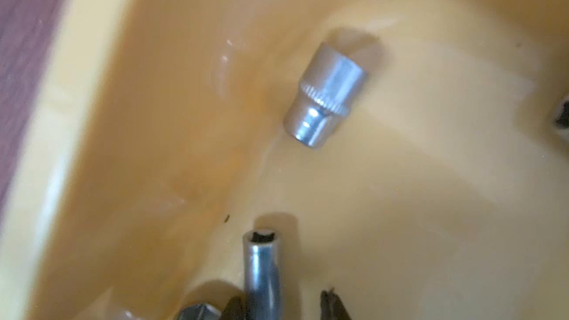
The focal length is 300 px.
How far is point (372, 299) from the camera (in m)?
0.09
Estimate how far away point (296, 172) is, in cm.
8.9
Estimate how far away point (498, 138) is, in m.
0.08
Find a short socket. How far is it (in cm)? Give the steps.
Position in the image: (333, 79)
Edge pixels: (299, 140), (346, 57)
Apparent size = √((346 − 299)² + (140 − 57)²) = 95 px
Actual size ≈ 2.3 cm
Depth = focal length × actual size ÷ apparent size = 300 × 2.3 ÷ 95 = 7.3 cm
